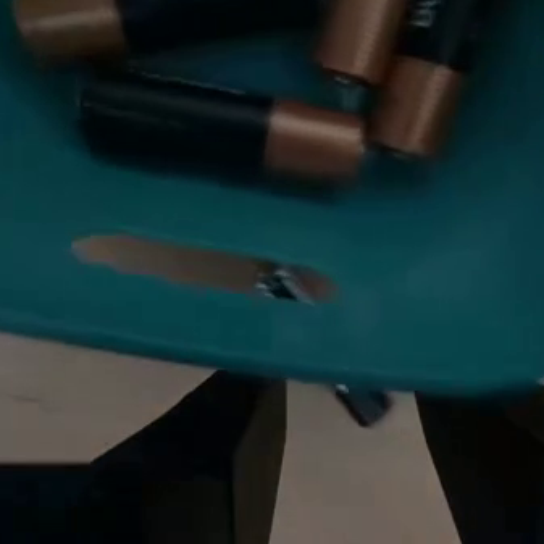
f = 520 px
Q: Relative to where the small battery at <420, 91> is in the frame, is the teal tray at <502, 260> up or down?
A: Down
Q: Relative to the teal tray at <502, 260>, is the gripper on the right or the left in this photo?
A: Left
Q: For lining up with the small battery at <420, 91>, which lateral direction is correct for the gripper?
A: Right
